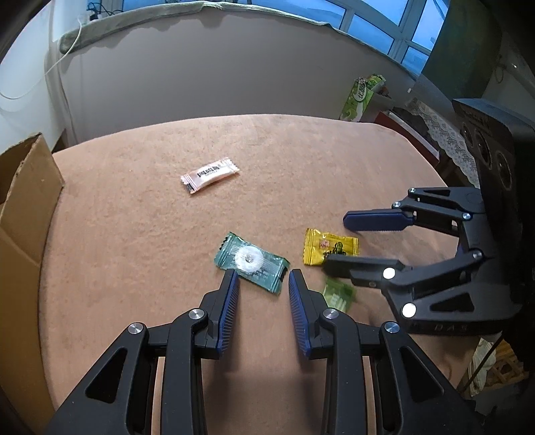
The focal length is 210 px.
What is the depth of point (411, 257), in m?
0.166
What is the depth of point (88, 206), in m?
0.127
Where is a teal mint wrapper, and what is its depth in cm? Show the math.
Pixel: (262, 268)
Opposite edges: (220, 247), (283, 278)
Size in the image = √((283 - 220)² + (278 - 247)²) = 70 px
True size ≈ 4.7 cm
Distance from the camera = focal length · true size / size in the image = 210 · 4.7 / 70 = 14.1 cm
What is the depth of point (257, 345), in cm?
10.5
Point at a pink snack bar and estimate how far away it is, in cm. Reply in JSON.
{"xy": [220, 169], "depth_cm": 17.3}
